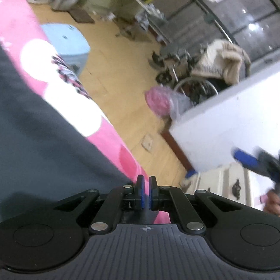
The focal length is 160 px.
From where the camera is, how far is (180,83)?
1408mm

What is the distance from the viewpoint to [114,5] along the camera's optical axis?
1.392m

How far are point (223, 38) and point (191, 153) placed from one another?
2.035 meters

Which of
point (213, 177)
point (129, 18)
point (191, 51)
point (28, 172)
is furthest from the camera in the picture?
point (191, 51)

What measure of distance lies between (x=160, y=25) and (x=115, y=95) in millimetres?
2040

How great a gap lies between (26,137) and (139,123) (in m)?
1.019

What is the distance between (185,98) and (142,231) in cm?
138.7

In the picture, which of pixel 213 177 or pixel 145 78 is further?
pixel 145 78

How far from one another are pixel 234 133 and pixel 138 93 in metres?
0.804

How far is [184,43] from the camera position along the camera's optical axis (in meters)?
2.225

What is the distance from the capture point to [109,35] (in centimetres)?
137.0

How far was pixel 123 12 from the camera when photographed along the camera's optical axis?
1.584 meters

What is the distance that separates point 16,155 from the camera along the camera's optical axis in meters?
0.119

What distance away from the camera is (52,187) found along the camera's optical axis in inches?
5.31

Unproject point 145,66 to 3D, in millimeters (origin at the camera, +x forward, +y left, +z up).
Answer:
(1606, -53, 783)

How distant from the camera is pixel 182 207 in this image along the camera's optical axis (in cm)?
7.5

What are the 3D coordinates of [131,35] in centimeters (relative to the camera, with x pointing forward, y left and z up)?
(167.4, 11.5, 126.3)

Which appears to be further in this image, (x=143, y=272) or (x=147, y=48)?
(x=147, y=48)

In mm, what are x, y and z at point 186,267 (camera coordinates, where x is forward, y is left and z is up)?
(39, -15, -42)

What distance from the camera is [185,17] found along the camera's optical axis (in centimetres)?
197.9

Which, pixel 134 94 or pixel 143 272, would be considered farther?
pixel 134 94

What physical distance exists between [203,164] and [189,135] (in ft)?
0.882

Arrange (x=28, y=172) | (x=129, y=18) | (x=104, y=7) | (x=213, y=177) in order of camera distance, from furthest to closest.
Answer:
(x=129, y=18), (x=104, y=7), (x=213, y=177), (x=28, y=172)
